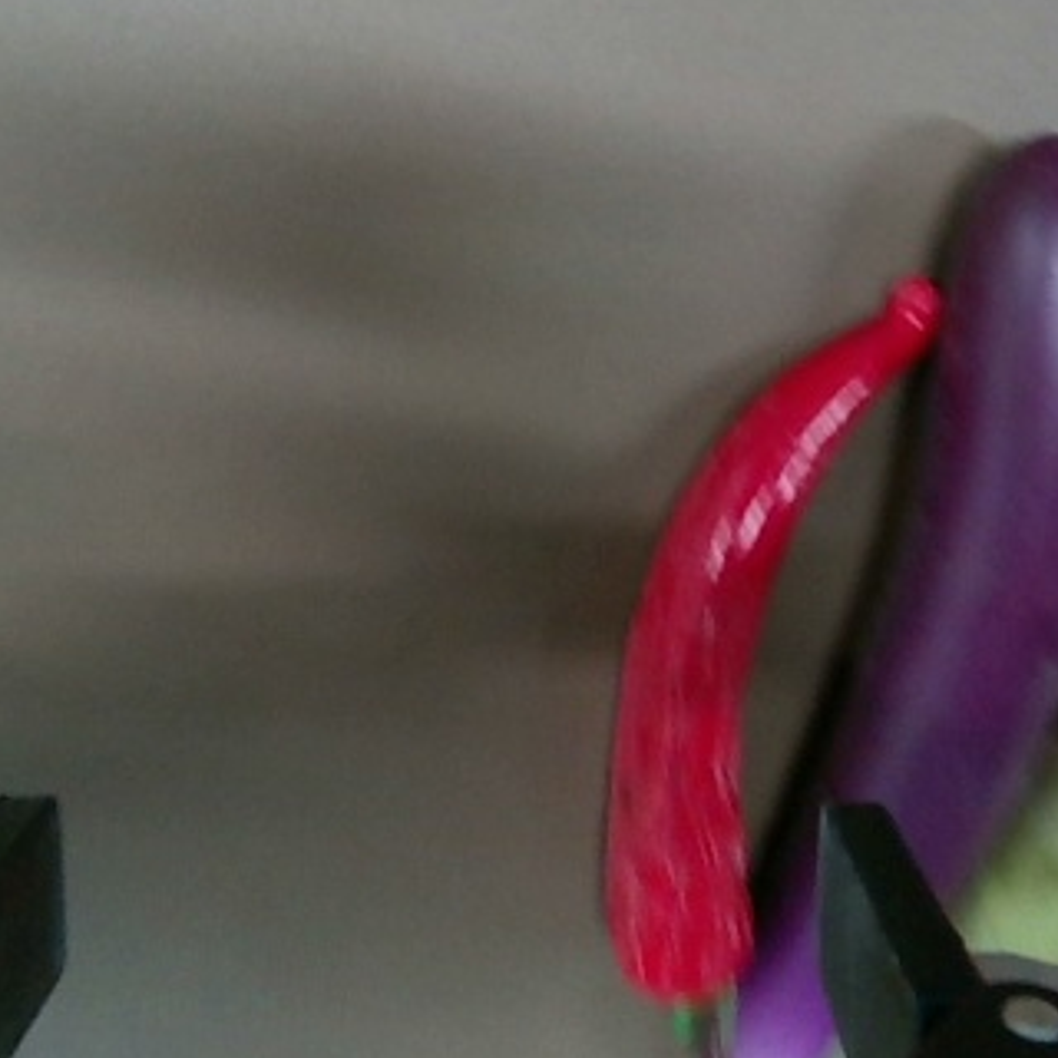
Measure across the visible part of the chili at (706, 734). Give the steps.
True size ~ 14.5 cm
Endpoints: (632, 983), (823, 343)
Size in the image = sqrt((823 - 632)**2 + (983 - 343)**2) = 668 px
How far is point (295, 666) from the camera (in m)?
0.26
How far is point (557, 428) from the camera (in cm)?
25.1
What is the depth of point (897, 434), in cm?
26.6
